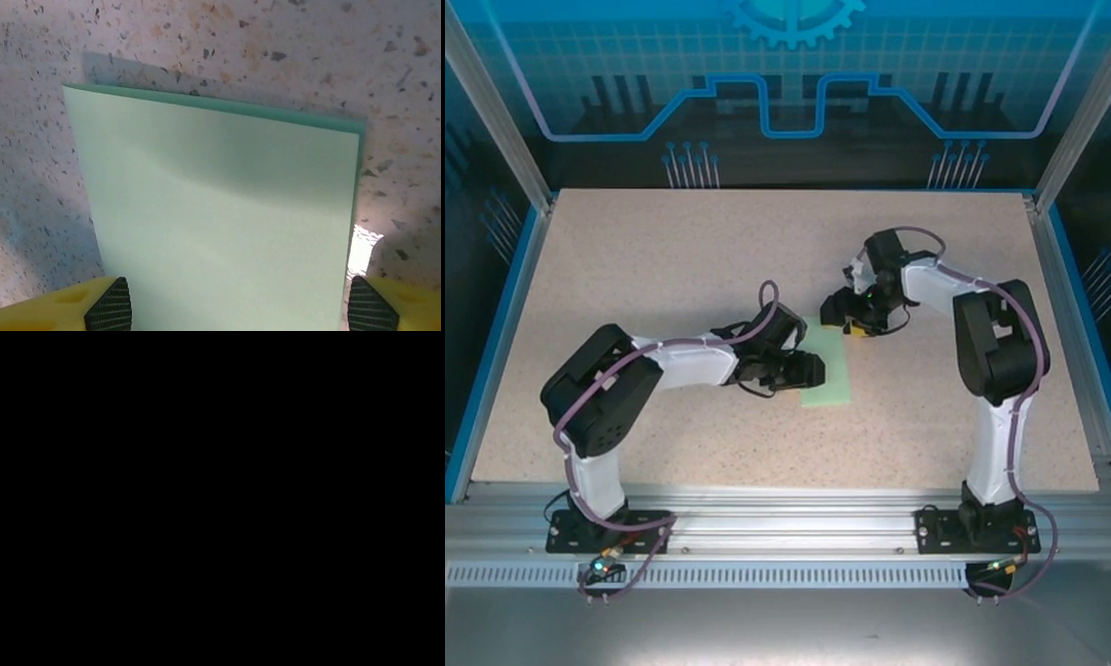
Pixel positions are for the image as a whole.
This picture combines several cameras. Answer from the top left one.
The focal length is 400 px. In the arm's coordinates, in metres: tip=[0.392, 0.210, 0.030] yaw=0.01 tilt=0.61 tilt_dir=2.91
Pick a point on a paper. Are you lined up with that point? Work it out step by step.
Paper: pixel (223, 226)
Spot straight below the gripper: (281, 255)
Error right in the image ≈ -0.019 m
Error up in the image ≈ 0.003 m
Image right, in the arm's axes = (cos(yaw), sin(yaw)) = (cos(0.01), sin(0.01)) = (1.000, 0.010)
Image up, in the arm's axes = (-sin(yaw), cos(yaw)) = (-0.010, 1.000)
Move = error right * image right + error up * image up = -0.019 * (1.000, 0.010) + 0.003 * (-0.010, 1.000) = (-0.019, 0.003) m
New position = tip + move = (0.392, 0.210) + (-0.019, 0.003) = (0.373, 0.213) m
Length of the move = sqrt((-0.019)^2 + 0.003^2) = 0.019 m
Lined up (within 0.02 m)? 0.019 < 0.02, so yes
